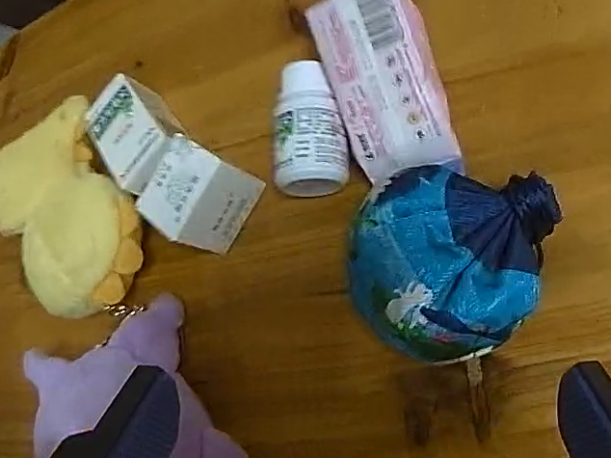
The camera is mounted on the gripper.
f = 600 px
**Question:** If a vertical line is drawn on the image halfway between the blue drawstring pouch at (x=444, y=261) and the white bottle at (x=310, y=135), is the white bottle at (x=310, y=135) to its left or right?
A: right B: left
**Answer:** B

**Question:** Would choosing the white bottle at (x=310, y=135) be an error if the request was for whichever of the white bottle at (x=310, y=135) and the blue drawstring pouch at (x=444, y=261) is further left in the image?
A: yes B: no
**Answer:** B

